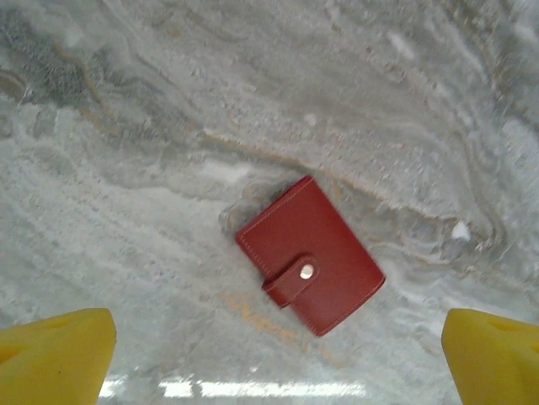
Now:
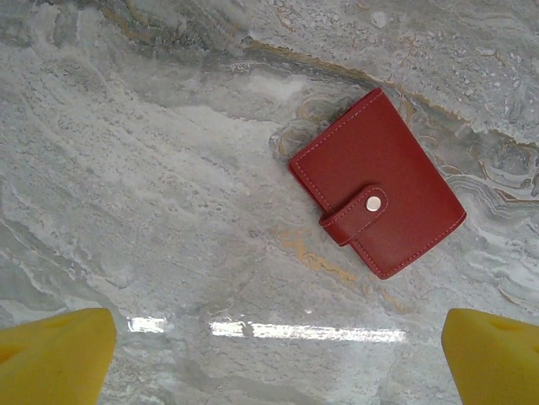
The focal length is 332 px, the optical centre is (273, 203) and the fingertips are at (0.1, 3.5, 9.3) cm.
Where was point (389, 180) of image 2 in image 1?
[320, 251]
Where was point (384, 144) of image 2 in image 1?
[315, 221]
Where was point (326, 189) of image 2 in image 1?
[267, 258]
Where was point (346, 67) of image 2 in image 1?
[284, 156]
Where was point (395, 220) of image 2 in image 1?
[326, 285]
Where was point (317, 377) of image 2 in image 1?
out of view
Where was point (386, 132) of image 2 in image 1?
[317, 211]
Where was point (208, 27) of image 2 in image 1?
[169, 124]
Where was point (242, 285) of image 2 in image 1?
[192, 346]
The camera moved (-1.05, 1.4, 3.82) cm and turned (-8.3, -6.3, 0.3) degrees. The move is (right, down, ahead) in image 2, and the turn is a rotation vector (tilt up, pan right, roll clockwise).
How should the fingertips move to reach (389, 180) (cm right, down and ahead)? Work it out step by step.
In image 1: (320, 251)
Lens distortion: small
Corrected for the turn = (320, 251) rotated by (8.3, 6.3, -0.3) degrees = (357, 203)
Parallax in x = 357 - 389 = -32 px
Pixels from centre = 357 - 273 = 84 px
Depth = (focal length * move right - pixels from centre * move ahead) / parallax = (332 * (-1.05) - 84 * 3.82) / (-32) = (-348.6 - 320.88) / (-32) = -669.48 / (-32) = 20.9 cm
Right of the camera = (x - centre x) * depth / focal length = (389 - 273) * 20.9 / 332 = 7.3 cm
Down from the camera = (y - centre y) * depth / focal length = (180 - 203) * 20.9 / 332 = -1.4 cm
From the fingertips = (right, down, depth) - fingertips = (7.3, -1.4, 20.9) - (0.1, 3.5, 9.3) = (7.2, -4.9, 11.6) cm
Would the fingertips close on that exact spot? no
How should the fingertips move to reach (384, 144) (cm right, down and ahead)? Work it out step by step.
In image 1: (315, 221)
Lens distortion: small
Corrected for the turn = (315, 221) rotated by (8.3, 6.3, -0.3) degrees = (353, 172)
Parallax in x = 353 - 384 = -31 px
Pixels from centre = 353 - 273 = 80 px
Depth = (focal length * move right - pixels from centre * move ahead) / parallax = (332 * (-1.05) - 80 * 3.82) / (-31) = (-348.6 - 305.6) / (-31) = -654.2 / (-31) = 21.1 cm
Right of the camera = (x - centre x) * depth / focal length = (384 - 273) * 21.1 / 332 = 7.1 cm
Down from the camera = (y - centre y) * depth / focal length = (144 - 203) * 21.1 / 332 = -3.7 cm
From the fingertips = (right, down, depth) - fingertips = (7.1, -3.7, 21.1) - (0.1, 3.5, 9.3) = (7.0, -7.2, 11.8) cm
Would the fingertips close on that exact spot? no
